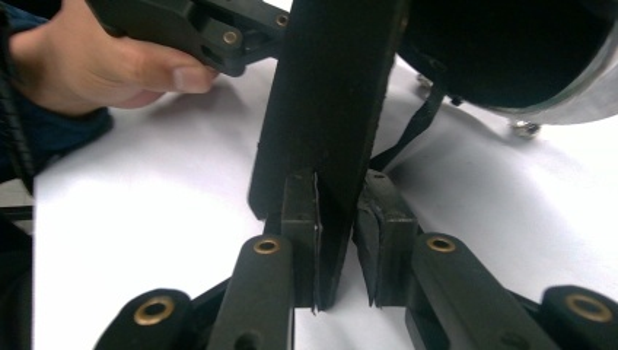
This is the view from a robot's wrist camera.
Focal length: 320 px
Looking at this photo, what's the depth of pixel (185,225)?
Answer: Approximately 17.1 centimeters
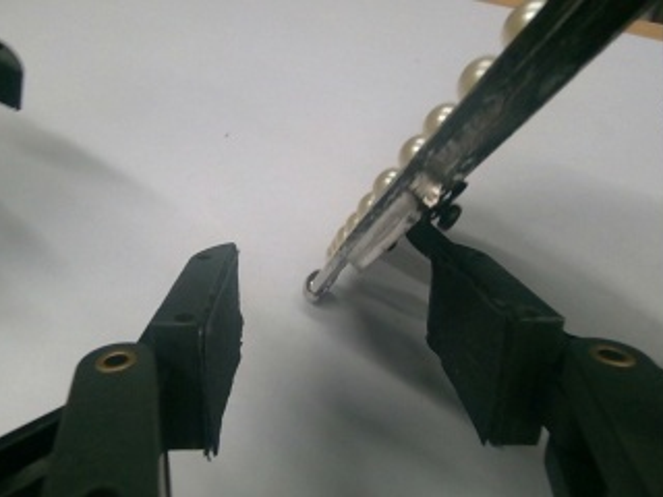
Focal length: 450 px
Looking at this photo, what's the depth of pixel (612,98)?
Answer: Approximately 27.5 centimeters
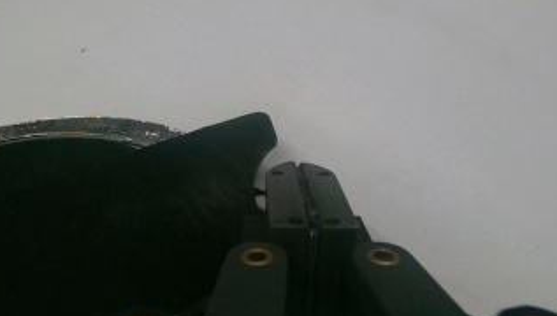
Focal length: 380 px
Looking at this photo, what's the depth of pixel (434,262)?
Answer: Approximately 12.5 centimeters
